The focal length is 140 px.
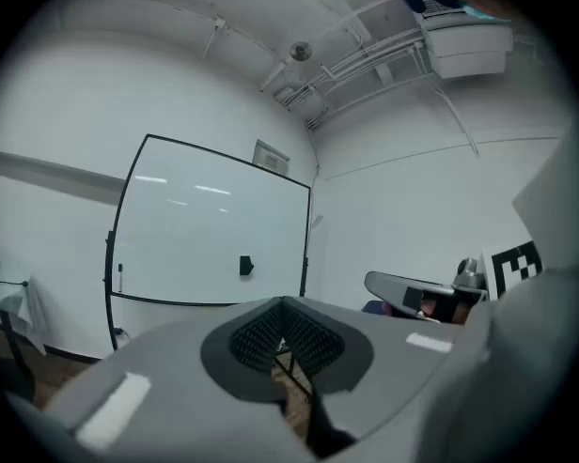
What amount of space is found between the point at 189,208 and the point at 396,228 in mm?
1594

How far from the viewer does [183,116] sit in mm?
768

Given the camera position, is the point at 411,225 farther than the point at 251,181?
Yes

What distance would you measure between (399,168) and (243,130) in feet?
5.21

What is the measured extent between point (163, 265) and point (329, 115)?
2.46 m

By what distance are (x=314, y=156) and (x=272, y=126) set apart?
2.481 feet

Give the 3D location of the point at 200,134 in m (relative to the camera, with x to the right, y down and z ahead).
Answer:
(-0.705, -0.776, 0.882)

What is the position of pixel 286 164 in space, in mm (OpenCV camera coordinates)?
(-35, -786, 1571)

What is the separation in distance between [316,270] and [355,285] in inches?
19.44

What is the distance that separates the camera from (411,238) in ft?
3.42

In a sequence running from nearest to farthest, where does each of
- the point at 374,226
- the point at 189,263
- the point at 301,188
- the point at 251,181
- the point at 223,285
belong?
1. the point at 189,263
2. the point at 223,285
3. the point at 251,181
4. the point at 301,188
5. the point at 374,226

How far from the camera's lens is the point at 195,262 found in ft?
2.14

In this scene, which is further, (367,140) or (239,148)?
(367,140)

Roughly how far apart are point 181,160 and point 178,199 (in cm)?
23.4

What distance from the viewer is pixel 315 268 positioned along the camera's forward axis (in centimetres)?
167.1

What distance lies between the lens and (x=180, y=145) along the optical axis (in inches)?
24.25

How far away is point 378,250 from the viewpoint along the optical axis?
4.023 feet

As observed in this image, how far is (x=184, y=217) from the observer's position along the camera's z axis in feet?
2.08

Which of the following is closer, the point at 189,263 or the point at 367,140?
the point at 189,263

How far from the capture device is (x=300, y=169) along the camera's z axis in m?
1.67

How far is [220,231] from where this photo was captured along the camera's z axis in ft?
2.43

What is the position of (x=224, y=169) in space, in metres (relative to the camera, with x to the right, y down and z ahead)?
(-0.392, -0.375, 0.766)

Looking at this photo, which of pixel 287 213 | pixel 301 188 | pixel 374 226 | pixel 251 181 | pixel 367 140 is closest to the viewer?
pixel 251 181
